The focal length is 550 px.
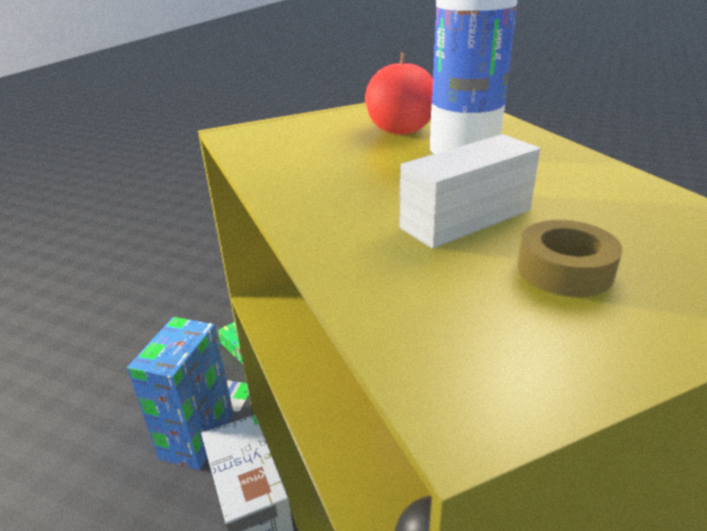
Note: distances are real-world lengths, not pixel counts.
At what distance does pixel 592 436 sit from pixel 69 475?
2.254ft

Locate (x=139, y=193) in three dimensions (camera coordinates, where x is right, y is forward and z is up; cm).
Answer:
(-55.4, 141.4, 18.7)

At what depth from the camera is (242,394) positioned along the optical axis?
0.800 metres

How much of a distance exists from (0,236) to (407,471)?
1.186 m

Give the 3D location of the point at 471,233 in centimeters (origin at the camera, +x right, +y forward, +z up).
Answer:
(7.6, 35.6, 2.1)

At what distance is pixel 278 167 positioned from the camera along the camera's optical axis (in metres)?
0.461

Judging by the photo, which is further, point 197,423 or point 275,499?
point 197,423

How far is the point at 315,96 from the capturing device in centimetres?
212.5

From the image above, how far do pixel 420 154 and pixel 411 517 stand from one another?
0.287 metres

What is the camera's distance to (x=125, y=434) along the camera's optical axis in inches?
29.32

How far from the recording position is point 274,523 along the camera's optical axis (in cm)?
58.1

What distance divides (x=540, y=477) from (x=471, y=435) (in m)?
0.032

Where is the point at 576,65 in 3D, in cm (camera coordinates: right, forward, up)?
(96.9, 239.2, 87.0)

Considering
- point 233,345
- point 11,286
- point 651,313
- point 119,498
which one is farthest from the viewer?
point 11,286

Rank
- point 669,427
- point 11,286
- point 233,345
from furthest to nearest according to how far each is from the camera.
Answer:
point 11,286 → point 233,345 → point 669,427

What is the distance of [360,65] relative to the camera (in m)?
2.534

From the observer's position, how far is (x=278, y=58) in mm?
2720

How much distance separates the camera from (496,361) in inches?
10.00

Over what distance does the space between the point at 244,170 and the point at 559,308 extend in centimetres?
28.1

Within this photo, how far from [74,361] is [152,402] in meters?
0.313

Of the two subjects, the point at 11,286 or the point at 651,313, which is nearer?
the point at 651,313

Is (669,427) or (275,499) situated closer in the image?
(669,427)

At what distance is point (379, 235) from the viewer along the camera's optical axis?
0.357 metres
